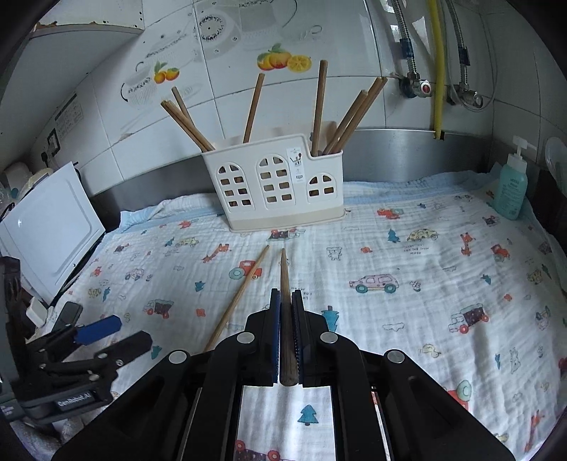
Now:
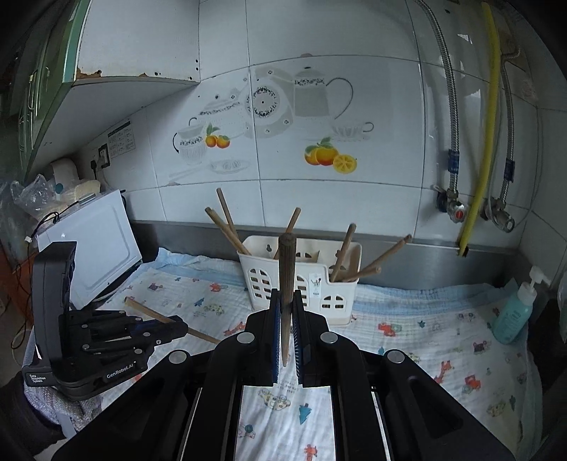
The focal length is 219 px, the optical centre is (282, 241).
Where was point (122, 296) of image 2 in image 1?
[89, 271]
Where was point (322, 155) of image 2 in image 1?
[275, 60]
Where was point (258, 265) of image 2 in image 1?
[226, 159]
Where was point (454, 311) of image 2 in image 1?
[450, 194]
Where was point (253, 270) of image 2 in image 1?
[222, 169]
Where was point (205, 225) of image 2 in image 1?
[162, 165]
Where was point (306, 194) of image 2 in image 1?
[264, 100]
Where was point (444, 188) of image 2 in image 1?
[404, 75]
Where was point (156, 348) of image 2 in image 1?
[128, 304]
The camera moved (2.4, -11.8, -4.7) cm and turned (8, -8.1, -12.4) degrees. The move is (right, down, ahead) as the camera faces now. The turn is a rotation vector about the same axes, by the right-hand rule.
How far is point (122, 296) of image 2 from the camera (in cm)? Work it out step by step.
Same point in image 1: (89, 271)
Lens distortion: too large to triangulate
Estimated depth ≈ 45.5 cm
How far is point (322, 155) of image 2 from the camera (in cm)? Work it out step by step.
Same point in image 1: (275, 60)
Lens distortion: too large to triangulate
Estimated depth ≈ 38.4 cm
